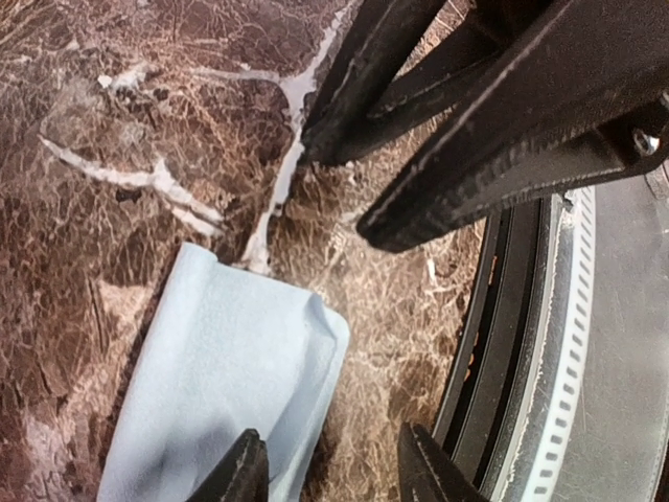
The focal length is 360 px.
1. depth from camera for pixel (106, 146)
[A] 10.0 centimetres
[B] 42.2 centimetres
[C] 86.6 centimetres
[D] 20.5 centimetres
[A] 10.0 centimetres
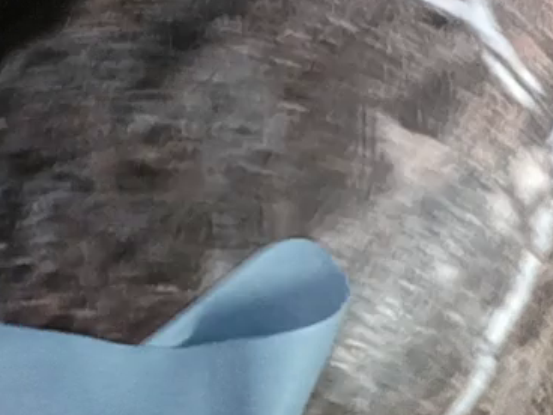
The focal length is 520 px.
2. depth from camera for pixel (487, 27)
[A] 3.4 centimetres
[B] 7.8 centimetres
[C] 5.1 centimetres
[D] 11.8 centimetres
[D] 11.8 centimetres
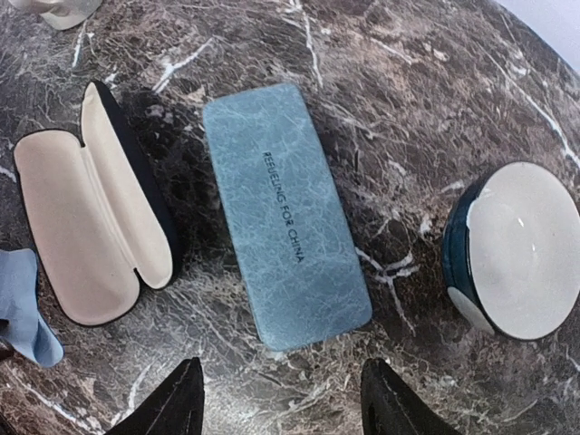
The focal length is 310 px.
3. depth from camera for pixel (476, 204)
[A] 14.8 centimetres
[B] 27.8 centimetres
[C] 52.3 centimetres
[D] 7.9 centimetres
[A] 14.8 centimetres
